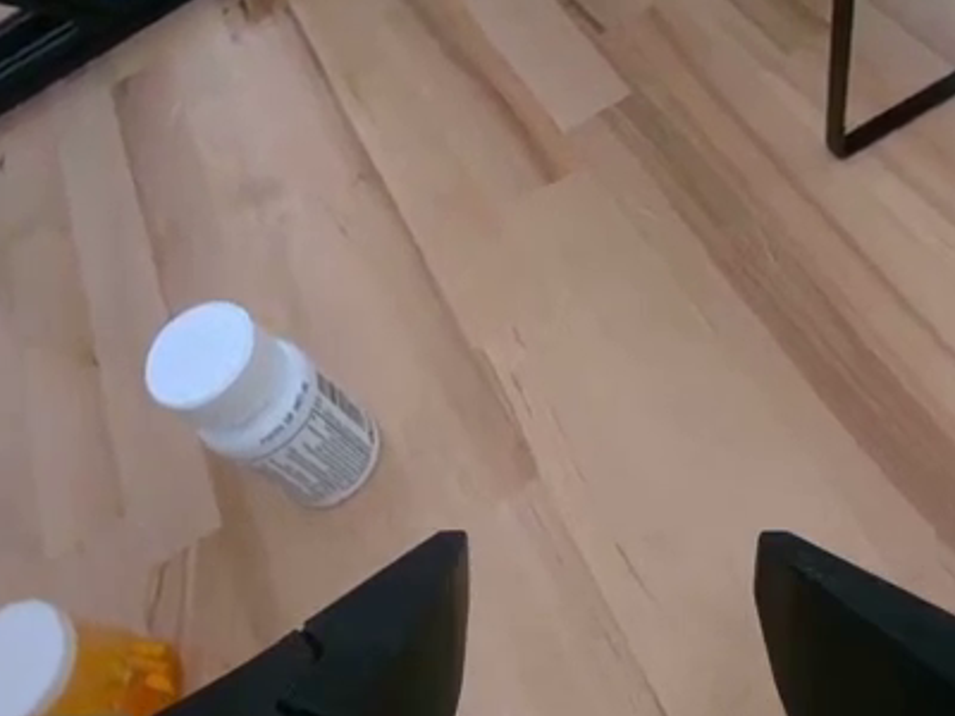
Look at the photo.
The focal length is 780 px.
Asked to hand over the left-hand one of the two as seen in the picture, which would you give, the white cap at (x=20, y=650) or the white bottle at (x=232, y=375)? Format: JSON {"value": "the white cap"}
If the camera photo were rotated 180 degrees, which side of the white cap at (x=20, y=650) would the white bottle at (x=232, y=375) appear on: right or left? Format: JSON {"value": "left"}
